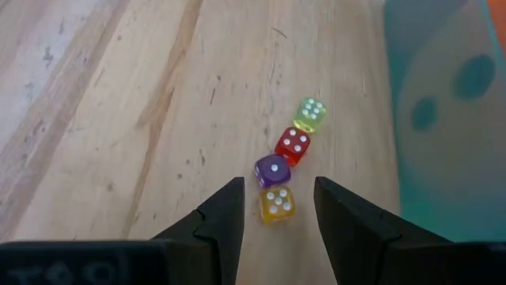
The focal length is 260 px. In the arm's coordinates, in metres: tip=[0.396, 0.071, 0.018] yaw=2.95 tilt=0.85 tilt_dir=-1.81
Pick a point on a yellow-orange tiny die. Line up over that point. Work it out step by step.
Yellow-orange tiny die: at (276, 203)
Where the gripper would land: (276, 197)
Error right in the picture ≈ 0.000 m
Error up in the picture ≈ -0.003 m
Picture right, in the arm's axes = (cos(yaw), sin(yaw)) = (cos(2.95), sin(2.95)) = (-0.982, 0.190)
Picture up, in the arm's axes = (-sin(yaw), cos(yaw)) = (-0.190, -0.982)
Move = error right · picture right + error up · picture up = 0.000 · (-0.982, 0.190) + (-0.003) · (-0.190, -0.982) = (0.001, 0.003) m
Goal = tip + move = (0.396, 0.071) + (0.001, 0.003) = (0.397, 0.074) m
Distance to move = √(0.001² + 0.003²) = 0.003 m
Lined up already (within 0.02 m)? 0.003 < 0.02, so yes
